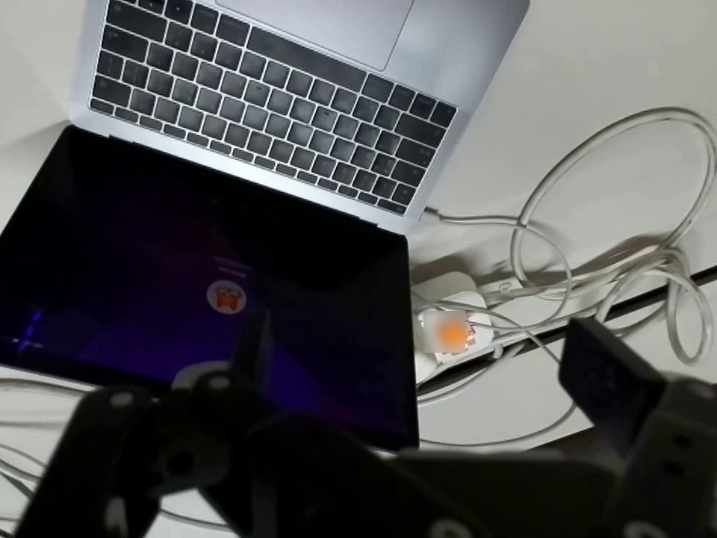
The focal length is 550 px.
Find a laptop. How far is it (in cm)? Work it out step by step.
Pixel: (311, 96)
Edges: (70, 116), (471, 116)
Apparent span = 471 − 70 = 401 px
Real span ≈ 31.9 cm
Depth = focal length × real span / apparent span = 550 × 31.9 / 401 = 43.8 cm
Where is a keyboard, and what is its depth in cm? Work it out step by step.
Pixel: (205, 79)
Edges: (100, 41), (434, 156)
Apparent span = √((434 − 100)² + (156 − 41)²) = 353 px
Real span ≈ 27.4 cm
Depth = focal length × real span / apparent span = 550 × 27.4 / 353 = 42.7 cm
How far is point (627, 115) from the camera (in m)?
0.47
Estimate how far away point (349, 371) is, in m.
0.39
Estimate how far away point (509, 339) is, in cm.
52.5
